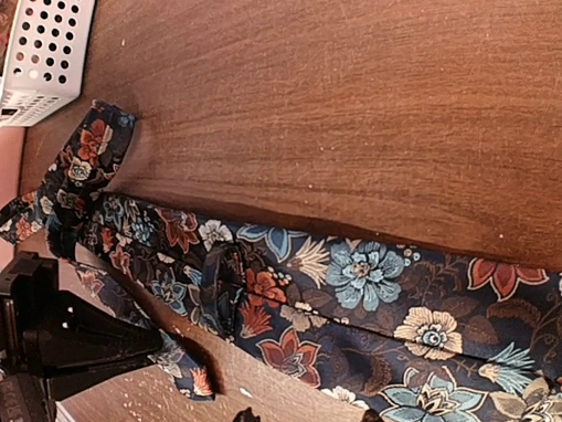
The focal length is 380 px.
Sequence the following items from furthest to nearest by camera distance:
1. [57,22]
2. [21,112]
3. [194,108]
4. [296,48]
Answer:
[21,112], [57,22], [194,108], [296,48]

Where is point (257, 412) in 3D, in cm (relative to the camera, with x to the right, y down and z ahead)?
(-1.4, 10.8, 18.2)

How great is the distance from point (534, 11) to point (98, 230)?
0.308 metres

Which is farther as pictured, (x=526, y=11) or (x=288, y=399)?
(x=288, y=399)

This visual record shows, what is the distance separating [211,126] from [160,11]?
11.7 cm

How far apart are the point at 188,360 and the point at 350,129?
0.156 m

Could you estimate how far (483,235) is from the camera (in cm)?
11.6

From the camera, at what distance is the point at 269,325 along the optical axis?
16.5 centimetres

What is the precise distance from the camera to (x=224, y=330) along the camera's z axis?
0.573 feet

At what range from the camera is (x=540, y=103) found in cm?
10.2

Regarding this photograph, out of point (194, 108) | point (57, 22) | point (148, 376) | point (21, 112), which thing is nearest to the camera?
point (194, 108)

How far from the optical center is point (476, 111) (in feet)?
0.381

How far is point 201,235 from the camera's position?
186 millimetres

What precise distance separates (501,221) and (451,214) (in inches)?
0.74

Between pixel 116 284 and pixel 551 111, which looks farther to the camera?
pixel 116 284

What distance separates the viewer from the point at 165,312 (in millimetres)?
229

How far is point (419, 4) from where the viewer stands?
127 mm

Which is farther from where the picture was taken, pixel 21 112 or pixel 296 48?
pixel 21 112

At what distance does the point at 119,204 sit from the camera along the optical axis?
251 mm

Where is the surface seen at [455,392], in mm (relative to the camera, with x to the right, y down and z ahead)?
(63, 65, 114)

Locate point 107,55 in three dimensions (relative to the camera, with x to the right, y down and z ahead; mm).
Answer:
(-152, -136, 285)

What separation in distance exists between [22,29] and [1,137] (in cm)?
24.4

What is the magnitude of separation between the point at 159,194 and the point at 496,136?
19.1 centimetres
